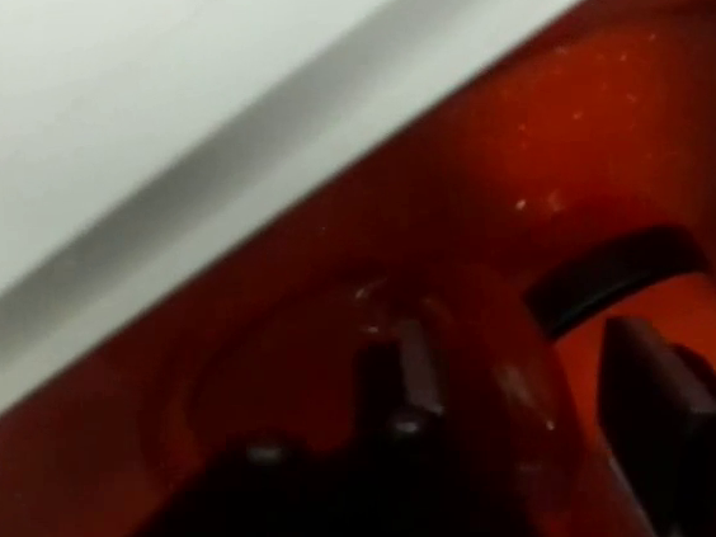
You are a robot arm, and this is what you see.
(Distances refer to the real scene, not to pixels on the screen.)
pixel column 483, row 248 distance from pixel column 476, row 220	8 mm.
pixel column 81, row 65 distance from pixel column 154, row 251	24 mm.
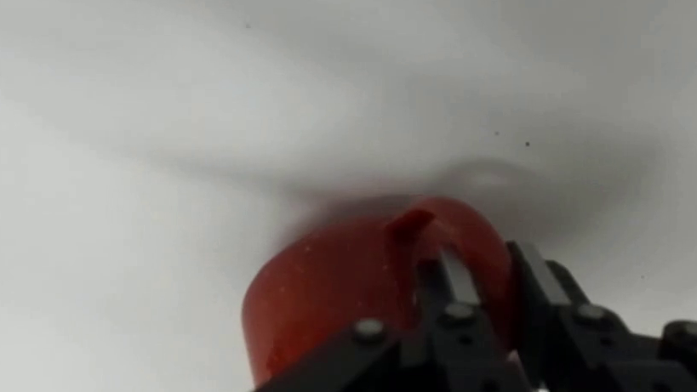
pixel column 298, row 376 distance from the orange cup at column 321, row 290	63 mm.
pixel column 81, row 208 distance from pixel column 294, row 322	86 mm.
